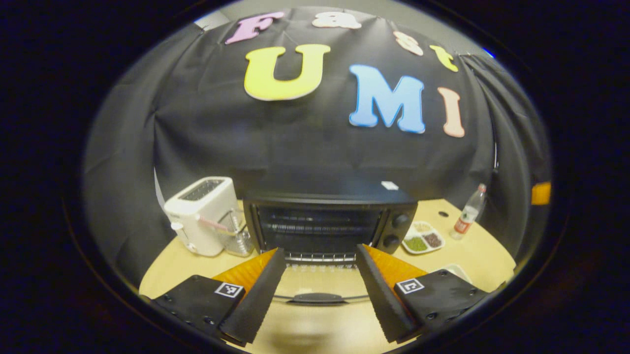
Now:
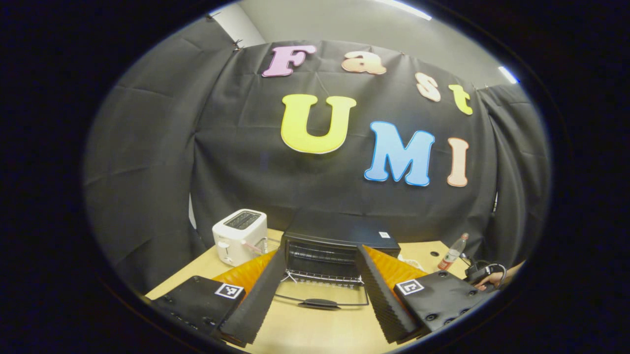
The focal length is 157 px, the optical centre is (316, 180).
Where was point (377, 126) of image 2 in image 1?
[358, 69]
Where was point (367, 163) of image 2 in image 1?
[351, 107]
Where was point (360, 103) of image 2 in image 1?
[334, 48]
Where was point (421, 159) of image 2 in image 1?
[412, 103]
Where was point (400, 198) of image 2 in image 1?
[395, 146]
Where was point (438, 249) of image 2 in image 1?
[446, 209]
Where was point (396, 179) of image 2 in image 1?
[388, 124]
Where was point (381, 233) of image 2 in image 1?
[384, 183]
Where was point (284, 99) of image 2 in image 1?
[248, 55]
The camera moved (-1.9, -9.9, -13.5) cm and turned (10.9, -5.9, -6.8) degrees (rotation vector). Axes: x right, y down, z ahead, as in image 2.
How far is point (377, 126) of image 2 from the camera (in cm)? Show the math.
In image 1: (358, 69)
Lens distortion: too large to triangulate
Depth ~ 65.8 cm
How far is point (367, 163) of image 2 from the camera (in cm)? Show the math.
In image 1: (351, 107)
Lens distortion: too large to triangulate
Depth ~ 68.6 cm
